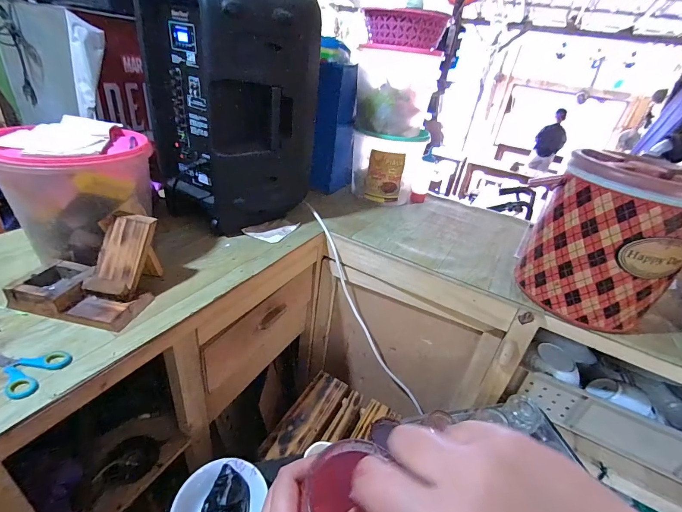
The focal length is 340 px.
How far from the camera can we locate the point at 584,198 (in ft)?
2.119

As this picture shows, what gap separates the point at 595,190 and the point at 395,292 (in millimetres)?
499

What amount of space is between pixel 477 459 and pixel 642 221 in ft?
2.179

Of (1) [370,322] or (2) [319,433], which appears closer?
(2) [319,433]

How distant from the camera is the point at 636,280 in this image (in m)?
0.646

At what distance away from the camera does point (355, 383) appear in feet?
3.766

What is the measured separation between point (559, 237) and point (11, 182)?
1.015 m

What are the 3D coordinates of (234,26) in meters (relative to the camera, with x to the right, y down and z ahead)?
(-0.207, -0.447, 0.658)

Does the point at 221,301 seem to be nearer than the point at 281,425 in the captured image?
Yes

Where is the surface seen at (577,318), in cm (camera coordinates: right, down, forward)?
(49.7, 13.2, 71.1)

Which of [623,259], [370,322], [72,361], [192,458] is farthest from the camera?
[370,322]

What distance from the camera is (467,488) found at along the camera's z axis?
0.134m

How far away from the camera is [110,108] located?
101.4 centimetres

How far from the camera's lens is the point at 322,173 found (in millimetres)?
1124

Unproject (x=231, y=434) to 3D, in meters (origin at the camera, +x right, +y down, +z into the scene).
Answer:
(-0.310, 0.503, 0.950)

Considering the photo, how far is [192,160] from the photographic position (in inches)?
32.68

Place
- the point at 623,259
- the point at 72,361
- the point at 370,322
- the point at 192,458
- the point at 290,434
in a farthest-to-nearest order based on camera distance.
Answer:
the point at 370,322, the point at 290,434, the point at 192,458, the point at 623,259, the point at 72,361

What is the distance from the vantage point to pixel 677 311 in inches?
31.43

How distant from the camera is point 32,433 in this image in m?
0.442

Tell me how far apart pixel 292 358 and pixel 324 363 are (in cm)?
11.2

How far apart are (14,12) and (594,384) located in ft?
6.157

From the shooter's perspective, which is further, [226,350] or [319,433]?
[319,433]

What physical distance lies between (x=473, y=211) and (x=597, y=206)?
621mm
